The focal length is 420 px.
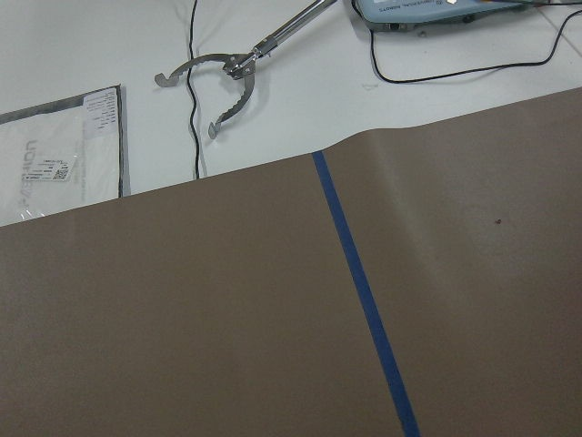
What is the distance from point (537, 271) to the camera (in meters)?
0.319

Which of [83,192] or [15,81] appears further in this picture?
[15,81]

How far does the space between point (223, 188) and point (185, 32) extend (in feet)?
1.378

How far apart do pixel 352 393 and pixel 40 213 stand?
442mm

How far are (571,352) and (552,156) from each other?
0.569 ft

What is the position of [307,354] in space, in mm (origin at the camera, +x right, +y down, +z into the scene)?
(12, 96, 306)

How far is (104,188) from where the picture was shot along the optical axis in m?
0.533

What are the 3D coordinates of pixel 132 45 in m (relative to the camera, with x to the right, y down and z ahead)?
(-0.256, -0.283, 0.680)

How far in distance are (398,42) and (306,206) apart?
0.385m

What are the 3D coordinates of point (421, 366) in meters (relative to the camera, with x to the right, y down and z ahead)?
(0.090, 0.101, 0.293)

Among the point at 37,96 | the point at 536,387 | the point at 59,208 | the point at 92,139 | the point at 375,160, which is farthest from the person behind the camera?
the point at 37,96

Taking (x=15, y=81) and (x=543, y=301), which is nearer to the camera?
(x=543, y=301)

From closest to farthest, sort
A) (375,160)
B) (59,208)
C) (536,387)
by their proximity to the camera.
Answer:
(536,387) < (375,160) < (59,208)

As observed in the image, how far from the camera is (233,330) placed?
1.051 ft

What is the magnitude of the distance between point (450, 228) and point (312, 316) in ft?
0.441

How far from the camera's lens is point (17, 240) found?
0.380m

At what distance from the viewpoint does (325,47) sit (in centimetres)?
63.3

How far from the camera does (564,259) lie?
0.322m

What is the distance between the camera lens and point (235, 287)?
1.110 feet

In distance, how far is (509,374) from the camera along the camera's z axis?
284 mm

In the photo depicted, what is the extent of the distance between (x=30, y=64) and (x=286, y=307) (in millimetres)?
635

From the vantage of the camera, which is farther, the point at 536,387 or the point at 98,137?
the point at 98,137

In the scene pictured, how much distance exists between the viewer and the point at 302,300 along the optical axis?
1.071ft
